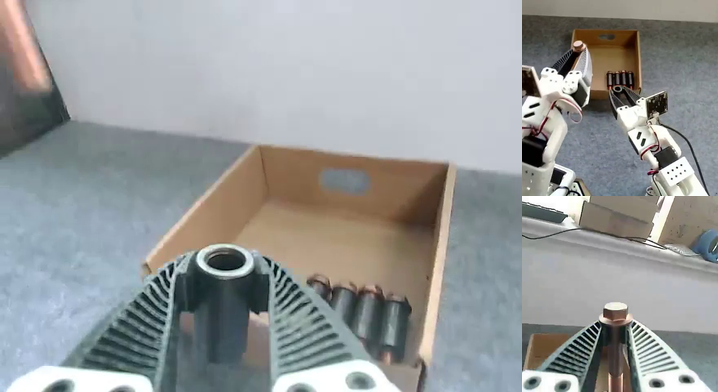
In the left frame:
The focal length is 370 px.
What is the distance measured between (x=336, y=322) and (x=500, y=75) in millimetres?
360

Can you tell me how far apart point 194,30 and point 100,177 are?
0.794 feet

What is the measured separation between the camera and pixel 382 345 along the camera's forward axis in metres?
0.242

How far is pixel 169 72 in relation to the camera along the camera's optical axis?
21.70 inches

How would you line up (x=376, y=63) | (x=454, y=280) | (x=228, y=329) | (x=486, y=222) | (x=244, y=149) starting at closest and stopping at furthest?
(x=228, y=329) < (x=454, y=280) < (x=486, y=222) < (x=376, y=63) < (x=244, y=149)

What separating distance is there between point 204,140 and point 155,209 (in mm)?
180

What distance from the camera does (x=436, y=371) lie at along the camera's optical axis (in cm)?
24.0

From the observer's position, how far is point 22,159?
25.14 inches

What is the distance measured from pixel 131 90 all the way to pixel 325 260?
0.447 metres

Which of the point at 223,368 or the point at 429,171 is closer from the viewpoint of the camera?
the point at 223,368

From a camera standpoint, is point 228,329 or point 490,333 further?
point 490,333

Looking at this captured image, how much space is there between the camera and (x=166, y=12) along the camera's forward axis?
50.1cm

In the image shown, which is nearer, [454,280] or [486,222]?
[454,280]

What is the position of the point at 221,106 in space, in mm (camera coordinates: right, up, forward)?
(-49, 118, 537)

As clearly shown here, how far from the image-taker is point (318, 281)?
0.956 feet

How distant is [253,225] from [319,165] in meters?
0.092

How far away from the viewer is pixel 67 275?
1.201ft

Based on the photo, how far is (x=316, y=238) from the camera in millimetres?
356

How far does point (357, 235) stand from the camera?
1.154 feet

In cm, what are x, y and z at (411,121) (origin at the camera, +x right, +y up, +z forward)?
(17.2, 7.5, 41.4)

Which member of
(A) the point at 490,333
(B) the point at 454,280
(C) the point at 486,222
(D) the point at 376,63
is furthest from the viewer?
(D) the point at 376,63

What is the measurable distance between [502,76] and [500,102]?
1.02 inches

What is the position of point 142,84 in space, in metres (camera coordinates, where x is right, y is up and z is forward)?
(-0.180, 0.167, 0.593)
